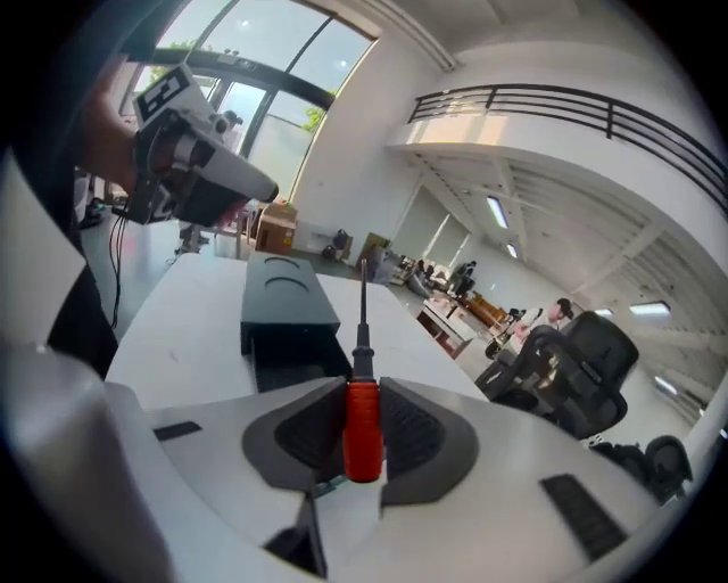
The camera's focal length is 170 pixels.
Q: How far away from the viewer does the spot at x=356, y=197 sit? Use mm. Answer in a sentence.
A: From the viewpoint of this photo, the spot at x=356, y=197 is 3083mm away.
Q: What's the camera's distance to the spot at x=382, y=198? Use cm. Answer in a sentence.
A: The depth of the spot at x=382, y=198 is 332.9cm.
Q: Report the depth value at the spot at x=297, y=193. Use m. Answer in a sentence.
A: Seen from the camera, the spot at x=297, y=193 lies at a depth of 2.576m.
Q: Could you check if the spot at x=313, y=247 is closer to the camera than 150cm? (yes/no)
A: No.
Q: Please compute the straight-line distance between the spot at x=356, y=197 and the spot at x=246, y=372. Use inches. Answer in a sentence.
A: The Euclidean distance from the spot at x=356, y=197 to the spot at x=246, y=372 measures 136.7in.
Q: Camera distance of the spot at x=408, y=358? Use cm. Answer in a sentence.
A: From the viewpoint of this photo, the spot at x=408, y=358 is 40.0cm away.
